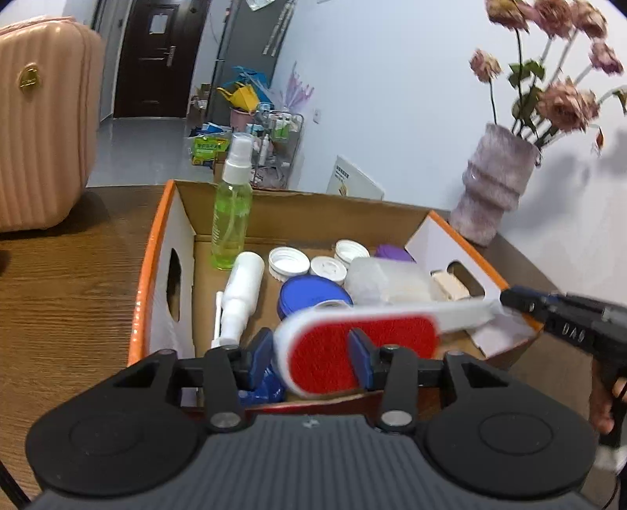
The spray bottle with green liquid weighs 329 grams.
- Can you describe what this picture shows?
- A black gripper is in front of an open cardboard box on a wooden surface, holding a red and white brush, bottles and jars with lids, with a pink suitcase and a vase of dried-looking flowers nearby.
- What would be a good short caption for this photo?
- Gripper facing a box of toiletries
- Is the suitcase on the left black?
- No, it's pink.
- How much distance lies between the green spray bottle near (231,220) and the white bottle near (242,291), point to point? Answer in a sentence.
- I'd say 0.066 m.
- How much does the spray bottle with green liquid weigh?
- The spray bottle with green liquid weighs 329 grams.
